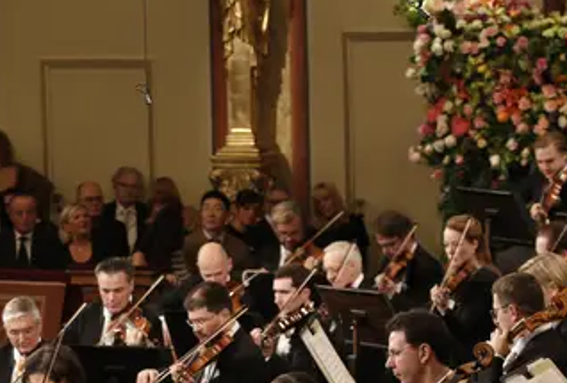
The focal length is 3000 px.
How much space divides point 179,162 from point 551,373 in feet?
36.7

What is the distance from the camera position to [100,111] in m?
21.0

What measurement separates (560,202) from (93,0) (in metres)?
6.69

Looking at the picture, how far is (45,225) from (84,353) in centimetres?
598

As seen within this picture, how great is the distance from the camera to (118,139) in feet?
68.6

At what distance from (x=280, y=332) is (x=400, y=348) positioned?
104 inches

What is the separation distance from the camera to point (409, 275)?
14499 mm

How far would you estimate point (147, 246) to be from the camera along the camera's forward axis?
18250 millimetres

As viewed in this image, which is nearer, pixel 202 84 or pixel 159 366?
pixel 159 366

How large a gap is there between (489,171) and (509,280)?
18.0 ft

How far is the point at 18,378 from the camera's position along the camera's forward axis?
1225 centimetres

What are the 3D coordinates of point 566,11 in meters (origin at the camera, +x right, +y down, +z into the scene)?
(1.74, -1.11, 18.64)

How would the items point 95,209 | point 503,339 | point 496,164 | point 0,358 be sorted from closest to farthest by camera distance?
point 503,339 → point 0,358 → point 496,164 → point 95,209

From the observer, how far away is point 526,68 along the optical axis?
52.2 ft

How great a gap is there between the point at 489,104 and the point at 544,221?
1.66 m

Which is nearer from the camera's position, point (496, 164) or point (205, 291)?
point (205, 291)

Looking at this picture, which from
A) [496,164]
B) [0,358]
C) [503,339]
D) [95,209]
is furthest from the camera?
[95,209]

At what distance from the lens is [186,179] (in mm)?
20676

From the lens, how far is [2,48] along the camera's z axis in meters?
21.2

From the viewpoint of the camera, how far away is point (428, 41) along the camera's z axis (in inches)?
640

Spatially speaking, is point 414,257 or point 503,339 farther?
point 414,257

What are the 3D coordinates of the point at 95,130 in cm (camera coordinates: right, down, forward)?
(-131, -42, 2099)

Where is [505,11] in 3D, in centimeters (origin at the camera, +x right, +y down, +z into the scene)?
(119, -96, 1617)
